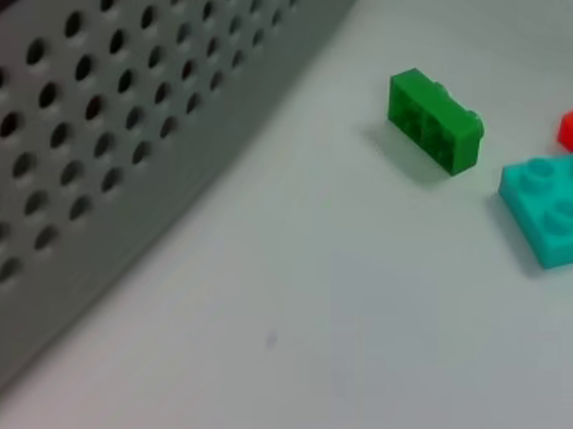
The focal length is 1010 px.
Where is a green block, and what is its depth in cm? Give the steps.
Position in the image: (446, 131)
Edges: (392, 82), (477, 157)
Size in pixels = sqrt((477 - 392)^2 + (157 - 82)^2) = 113 px
Actual size ≈ 3.4 cm
Depth = focal length * actual size / size in pixels = 1010 * 3.4 / 113 = 30.4 cm
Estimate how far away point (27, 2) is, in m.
0.181
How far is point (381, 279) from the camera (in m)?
0.263
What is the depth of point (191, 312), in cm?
25.1
